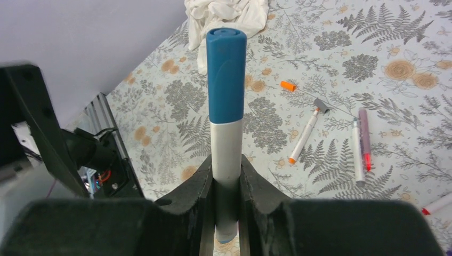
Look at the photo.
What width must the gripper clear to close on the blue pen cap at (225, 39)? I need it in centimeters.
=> 1.4cm.
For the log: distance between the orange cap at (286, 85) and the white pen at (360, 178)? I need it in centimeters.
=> 21.8cm.
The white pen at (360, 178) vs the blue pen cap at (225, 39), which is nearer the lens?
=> The blue pen cap.
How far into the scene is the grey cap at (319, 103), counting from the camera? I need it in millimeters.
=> 414mm.
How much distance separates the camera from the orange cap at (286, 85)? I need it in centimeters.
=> 46.0cm.
